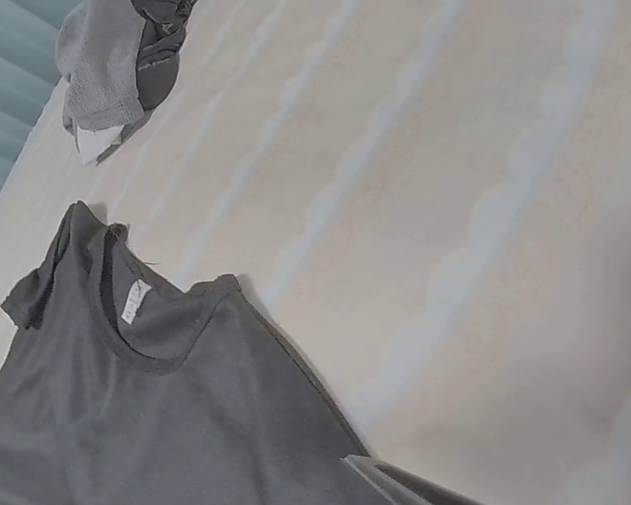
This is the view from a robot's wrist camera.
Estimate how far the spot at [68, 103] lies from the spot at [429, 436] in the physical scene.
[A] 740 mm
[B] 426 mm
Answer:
[B] 426 mm
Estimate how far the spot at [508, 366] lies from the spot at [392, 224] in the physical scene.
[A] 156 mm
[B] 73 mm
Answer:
[B] 73 mm
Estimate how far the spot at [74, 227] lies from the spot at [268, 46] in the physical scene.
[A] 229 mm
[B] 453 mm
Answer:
[A] 229 mm
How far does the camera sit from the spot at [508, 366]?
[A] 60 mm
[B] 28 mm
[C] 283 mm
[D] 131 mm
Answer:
[D] 131 mm
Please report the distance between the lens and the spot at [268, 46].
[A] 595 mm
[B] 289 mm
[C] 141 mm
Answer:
[B] 289 mm
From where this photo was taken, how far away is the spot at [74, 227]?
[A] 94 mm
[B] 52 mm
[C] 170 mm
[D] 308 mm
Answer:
[D] 308 mm
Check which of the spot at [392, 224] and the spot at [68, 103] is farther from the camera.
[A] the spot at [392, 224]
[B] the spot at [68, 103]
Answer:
[B] the spot at [68, 103]
